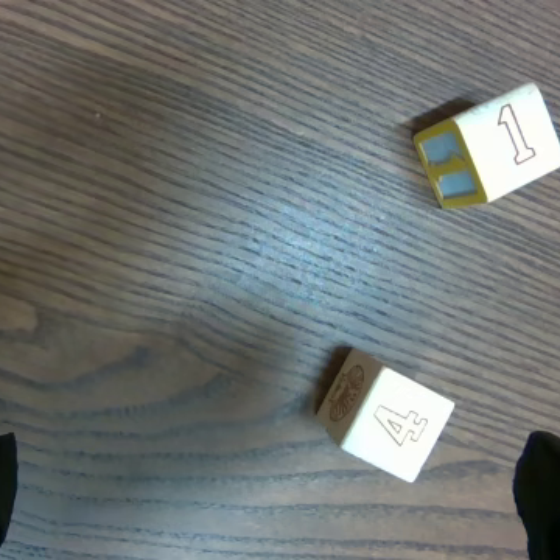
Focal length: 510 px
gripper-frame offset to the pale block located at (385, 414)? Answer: 4.5 centimeters right, 3.8 centimeters down and 5.7 centimeters forward
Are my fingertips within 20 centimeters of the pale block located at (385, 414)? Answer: yes
